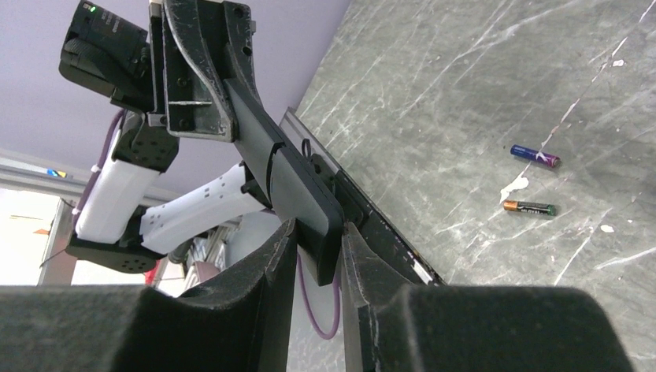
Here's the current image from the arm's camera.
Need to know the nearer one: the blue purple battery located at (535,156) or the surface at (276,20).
blue purple battery located at (535,156)
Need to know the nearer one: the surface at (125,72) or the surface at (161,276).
surface at (125,72)
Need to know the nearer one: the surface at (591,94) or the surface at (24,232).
surface at (591,94)
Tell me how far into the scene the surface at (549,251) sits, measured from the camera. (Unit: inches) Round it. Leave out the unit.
12
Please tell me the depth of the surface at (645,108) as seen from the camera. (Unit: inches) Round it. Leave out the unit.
10
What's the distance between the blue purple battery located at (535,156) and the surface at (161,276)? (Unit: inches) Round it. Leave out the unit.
55
